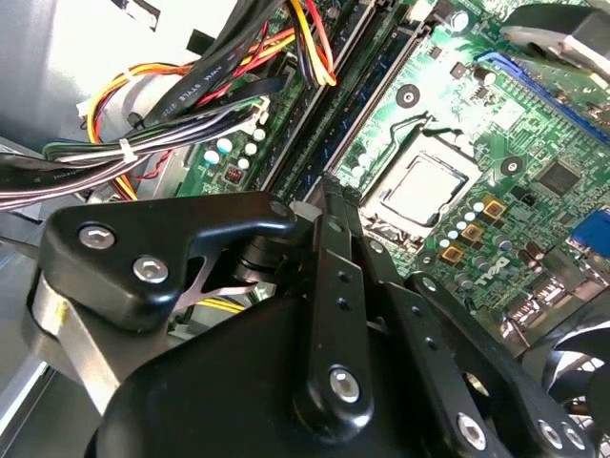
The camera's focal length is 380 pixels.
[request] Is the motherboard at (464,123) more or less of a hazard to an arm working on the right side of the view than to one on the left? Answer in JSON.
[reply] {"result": "more"}
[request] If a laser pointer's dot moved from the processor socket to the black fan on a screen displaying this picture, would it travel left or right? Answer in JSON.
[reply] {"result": "right"}
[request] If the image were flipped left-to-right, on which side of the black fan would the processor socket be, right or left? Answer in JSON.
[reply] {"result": "right"}
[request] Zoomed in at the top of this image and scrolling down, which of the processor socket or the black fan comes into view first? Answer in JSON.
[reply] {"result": "the processor socket"}
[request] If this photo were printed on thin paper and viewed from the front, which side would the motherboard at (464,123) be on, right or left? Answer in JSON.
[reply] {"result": "right"}
